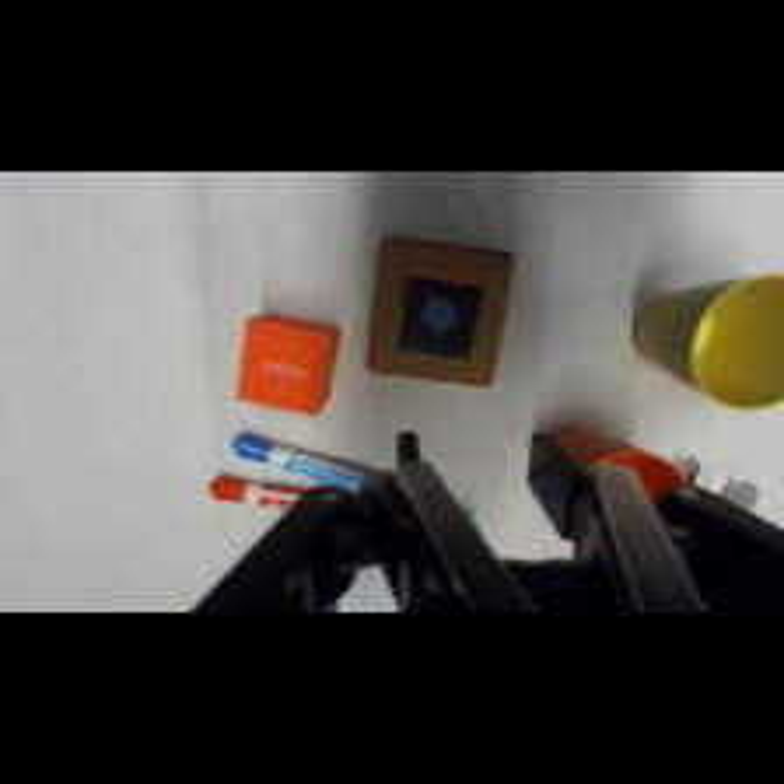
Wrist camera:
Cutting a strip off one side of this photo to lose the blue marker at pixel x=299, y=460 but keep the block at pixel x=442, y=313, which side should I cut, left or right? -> left
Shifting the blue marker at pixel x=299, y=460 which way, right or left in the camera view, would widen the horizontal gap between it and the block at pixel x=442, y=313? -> left
